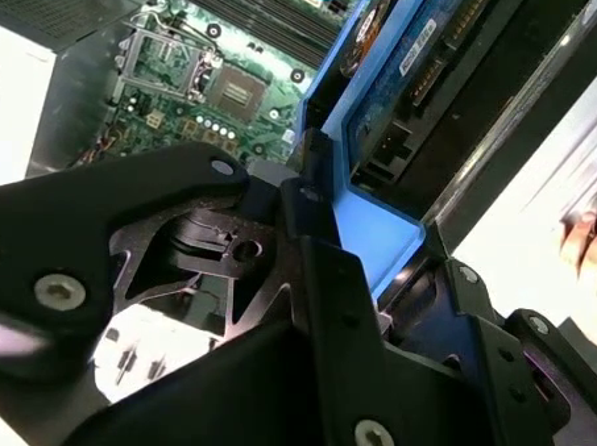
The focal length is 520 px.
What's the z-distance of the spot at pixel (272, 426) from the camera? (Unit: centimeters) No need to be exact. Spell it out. seven centimetres
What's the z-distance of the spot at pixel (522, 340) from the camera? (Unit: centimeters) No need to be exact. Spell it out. twelve centimetres
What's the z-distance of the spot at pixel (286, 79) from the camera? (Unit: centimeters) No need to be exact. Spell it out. forty-three centimetres
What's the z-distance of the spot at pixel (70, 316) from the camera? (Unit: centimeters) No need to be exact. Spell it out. seven centimetres
